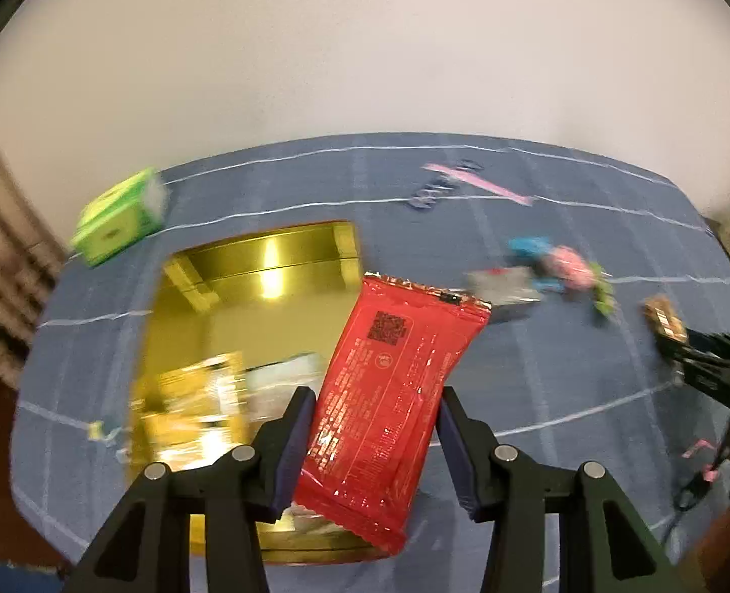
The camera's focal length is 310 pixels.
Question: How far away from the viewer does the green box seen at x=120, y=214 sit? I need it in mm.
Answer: Around 293 mm.

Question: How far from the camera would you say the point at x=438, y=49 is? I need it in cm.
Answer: The point at x=438, y=49 sits about 32.3 cm away.

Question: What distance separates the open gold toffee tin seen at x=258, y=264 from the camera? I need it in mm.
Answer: It's roughly 274 mm from the lens.

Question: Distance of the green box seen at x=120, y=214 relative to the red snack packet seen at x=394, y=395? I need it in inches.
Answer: That's roughly 15.6 in.

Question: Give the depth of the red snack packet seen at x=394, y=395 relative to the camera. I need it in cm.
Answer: Approximately 11.1 cm.

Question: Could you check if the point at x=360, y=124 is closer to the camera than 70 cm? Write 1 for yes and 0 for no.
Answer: 1

